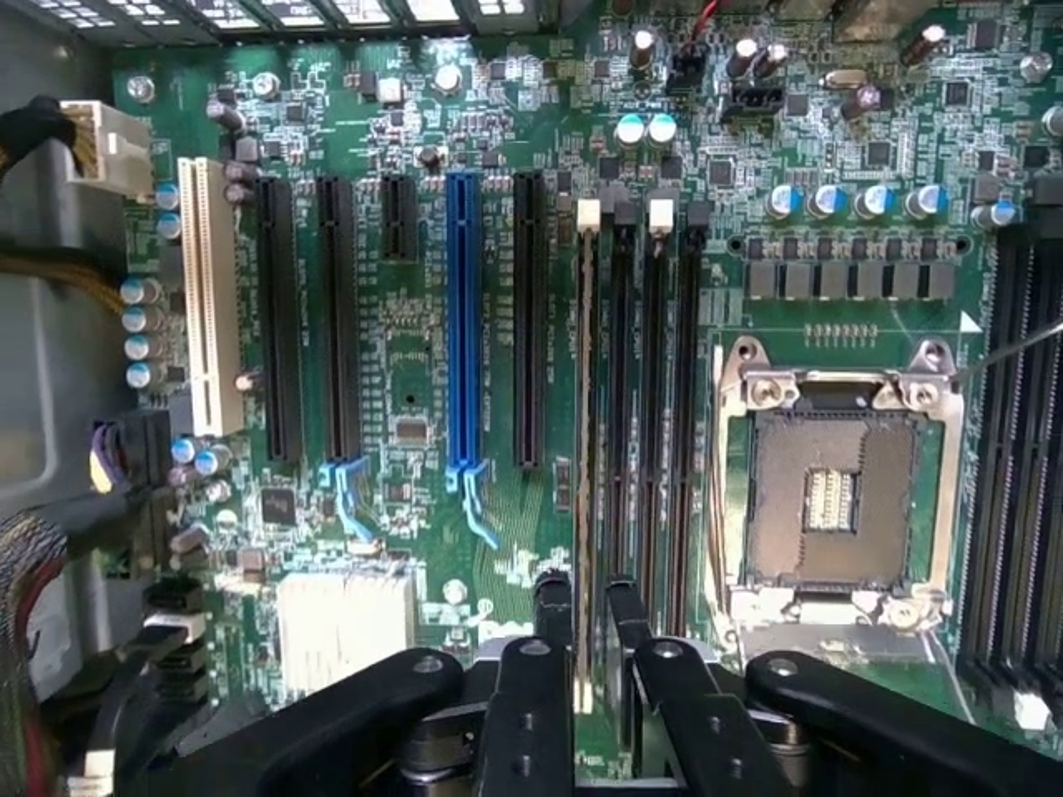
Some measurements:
> If the image were rotated 180 degrees, which side of the empty square processor socket would the ram be on, left or right?
Right
> Which side of the image has the empty square processor socket in it, left or right?
Right
